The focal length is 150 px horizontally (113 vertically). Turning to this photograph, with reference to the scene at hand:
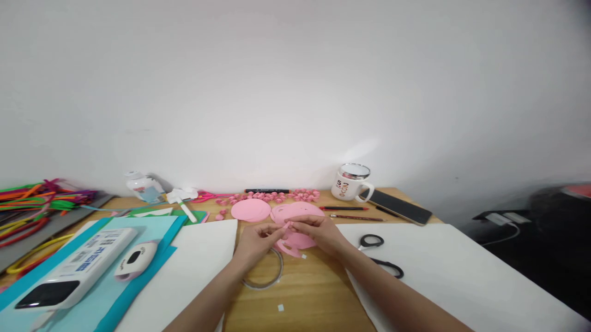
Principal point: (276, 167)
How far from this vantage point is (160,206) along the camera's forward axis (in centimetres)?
42.8

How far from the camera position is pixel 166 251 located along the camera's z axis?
298mm

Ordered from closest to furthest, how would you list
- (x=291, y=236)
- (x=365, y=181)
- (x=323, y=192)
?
(x=291, y=236) < (x=365, y=181) < (x=323, y=192)

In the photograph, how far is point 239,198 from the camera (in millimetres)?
454

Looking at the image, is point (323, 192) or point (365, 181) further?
point (323, 192)

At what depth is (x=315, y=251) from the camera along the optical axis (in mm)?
308

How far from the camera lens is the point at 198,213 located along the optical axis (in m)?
0.396

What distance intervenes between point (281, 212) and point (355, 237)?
187 millimetres

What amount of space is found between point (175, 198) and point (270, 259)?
1.163 ft

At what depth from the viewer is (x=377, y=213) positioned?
0.401m

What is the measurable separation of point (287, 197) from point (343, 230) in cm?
18.3

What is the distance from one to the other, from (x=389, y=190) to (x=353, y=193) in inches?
6.99

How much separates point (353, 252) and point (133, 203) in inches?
24.14

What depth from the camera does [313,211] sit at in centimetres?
40.9

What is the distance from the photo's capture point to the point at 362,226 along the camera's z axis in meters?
0.354

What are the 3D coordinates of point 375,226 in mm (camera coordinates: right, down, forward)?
(238, 189, 354)

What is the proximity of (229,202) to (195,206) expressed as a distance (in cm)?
10.0

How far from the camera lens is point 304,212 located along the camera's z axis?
40.7 centimetres

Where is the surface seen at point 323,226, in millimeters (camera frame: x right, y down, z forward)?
(95, 157, 293)

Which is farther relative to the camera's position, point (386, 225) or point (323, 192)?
point (323, 192)

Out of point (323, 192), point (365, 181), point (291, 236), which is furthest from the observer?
point (323, 192)

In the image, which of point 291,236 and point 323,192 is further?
point 323,192

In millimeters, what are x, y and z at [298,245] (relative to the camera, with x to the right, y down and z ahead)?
(48, 228, 322)
